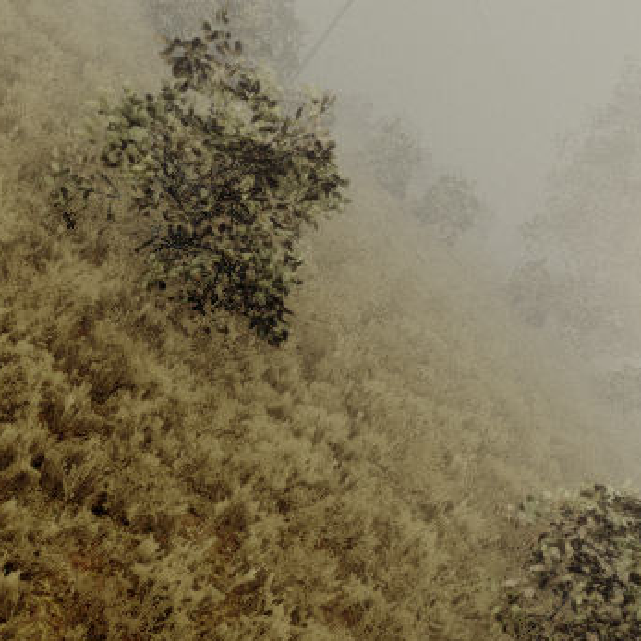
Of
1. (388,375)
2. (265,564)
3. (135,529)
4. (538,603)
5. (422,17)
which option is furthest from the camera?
(422,17)

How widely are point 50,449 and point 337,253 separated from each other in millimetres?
8312

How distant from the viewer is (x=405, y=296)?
43.8 ft

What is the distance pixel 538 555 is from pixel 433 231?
895 inches

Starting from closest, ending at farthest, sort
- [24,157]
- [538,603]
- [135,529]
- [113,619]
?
[113,619]
[135,529]
[538,603]
[24,157]

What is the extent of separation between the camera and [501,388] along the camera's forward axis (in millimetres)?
12284

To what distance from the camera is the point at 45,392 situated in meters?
4.80

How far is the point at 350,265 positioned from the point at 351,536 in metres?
7.66

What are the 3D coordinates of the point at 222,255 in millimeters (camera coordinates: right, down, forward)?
(-918, -615, 6116)

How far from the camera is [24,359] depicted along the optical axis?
4.33 meters

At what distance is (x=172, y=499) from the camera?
4.38 m

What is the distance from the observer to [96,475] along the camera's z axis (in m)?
4.28

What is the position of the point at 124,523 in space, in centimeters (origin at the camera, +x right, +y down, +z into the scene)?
(-140, 150, 446)

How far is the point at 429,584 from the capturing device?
523cm

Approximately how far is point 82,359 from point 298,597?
2.71 metres

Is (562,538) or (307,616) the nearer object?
(307,616)

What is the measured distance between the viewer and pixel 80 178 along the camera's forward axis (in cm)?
619

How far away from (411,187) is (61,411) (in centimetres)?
3479

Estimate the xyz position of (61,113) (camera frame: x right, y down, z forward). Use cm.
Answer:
(-344, -278, 896)

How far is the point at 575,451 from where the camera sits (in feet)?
43.0

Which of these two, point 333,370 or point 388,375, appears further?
point 388,375

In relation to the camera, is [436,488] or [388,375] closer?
[436,488]
